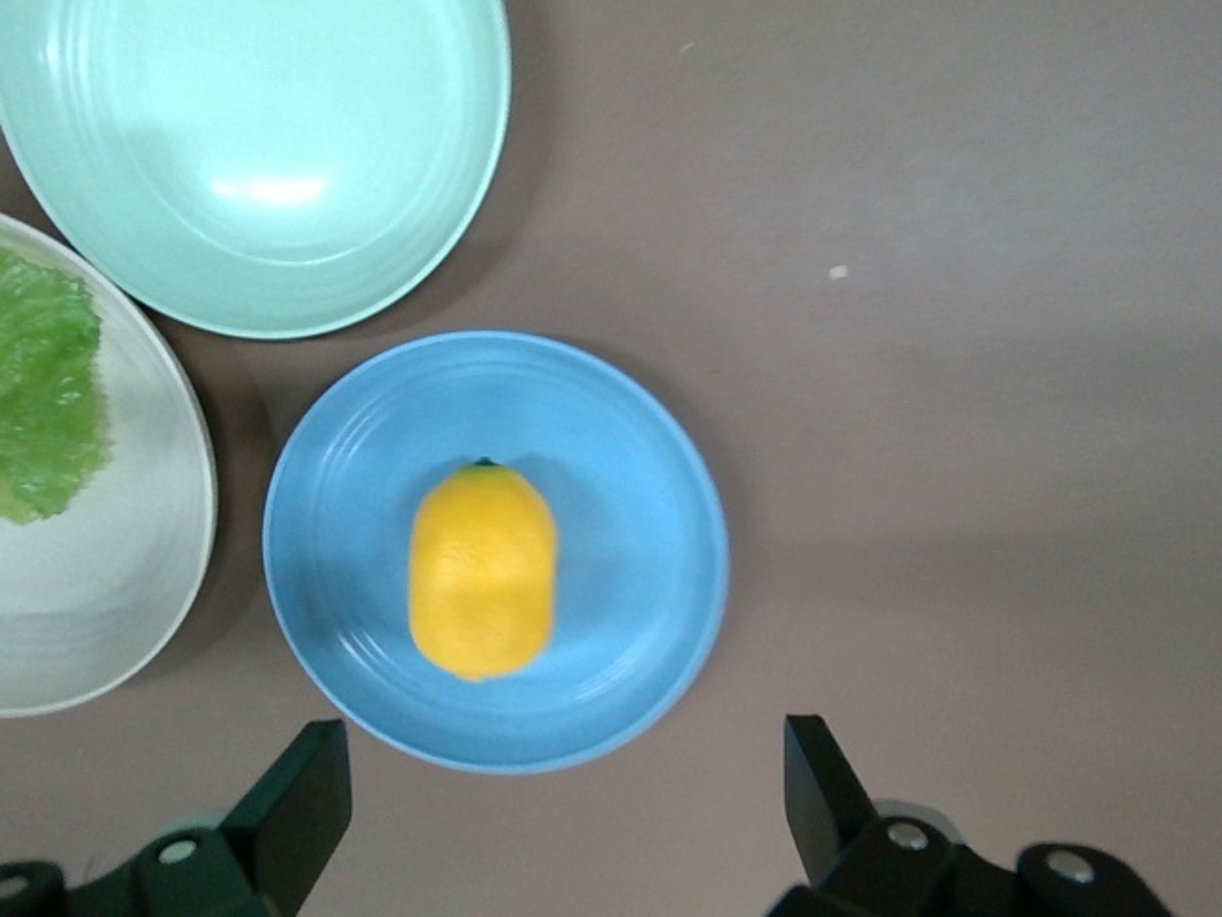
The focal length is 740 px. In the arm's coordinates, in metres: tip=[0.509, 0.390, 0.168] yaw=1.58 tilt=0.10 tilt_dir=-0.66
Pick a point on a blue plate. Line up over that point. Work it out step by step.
Blue plate: at (443, 402)
Where the gripper would land: (610, 529)
Offset right in the picture ≈ -0.067 m
Offset up in the picture ≈ 0.056 m
Picture right, in the arm's axes = (cos(yaw), sin(yaw)) = (cos(1.58), sin(1.58)) = (-0.009, 1.000)
Picture up, in the arm's axes = (-sin(yaw), cos(yaw)) = (-1.000, -0.009)
Move = offset right × picture right + offset up × picture up = -0.067 × (-0.009, 1.000) + 0.056 × (-1.000, -0.009) = (-0.055, -0.068) m
New position = tip + move = (0.509, 0.390) + (-0.055, -0.068) = (0.454, 0.322) m
Length of the move = √((-0.055)² + (-0.068)²) = 0.087 m
Already lined up (within 0.02 m)? 0.087 ≥ 0.02, so no
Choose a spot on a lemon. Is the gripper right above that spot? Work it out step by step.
Lemon: at (482, 562)
Where the gripper would land: (610, 529)
Offset right in the picture ≈ -0.043 m
Offset up in the picture ≈ 0.003 m
Picture right, in the arm's axes = (cos(yaw), sin(yaw)) = (cos(1.58), sin(1.58)) = (-0.009, 1.000)
Picture up, in the arm's axes = (-sin(yaw), cos(yaw)) = (-1.000, -0.009)
Move = offset right × picture right + offset up × picture up = -0.043 × (-0.009, 1.000) + 0.003 × (-1.000, -0.009) = (-0.003, -0.043) m
New position = tip + move = (0.509, 0.390) + (-0.003, -0.043) = (0.506, 0.347) m
Length of the move = √((-0.003)² + (-0.043)²) = 0.043 m
Lined up (within 0.02 m)? 0.043 ≥ 0.02, so no
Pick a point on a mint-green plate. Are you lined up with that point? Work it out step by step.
Mint-green plate: at (264, 163)
Where the gripper would land: (610, 529)
Offset right in the picture ≈ -0.138 m
Offset up in the picture ≈ 0.152 m
Picture right, in the arm's axes = (cos(yaw), sin(yaw)) = (cos(1.58), sin(1.58)) = (-0.009, 1.000)
Picture up, in the arm's axes = (-sin(yaw), cos(yaw)) = (-1.000, -0.009)
Move = offset right × picture right + offset up × picture up = -0.138 × (-0.009, 1.000) + 0.152 × (-1.000, -0.009) = (-0.151, -0.139) m
New position = tip + move = (0.509, 0.390) + (-0.151, -0.139) = (0.358, 0.251) m
Length of the move = √((-0.151)² + (-0.139)²) = 0.205 m
Lined up (within 0.02 m)? 0.205 ≥ 0.02, so no
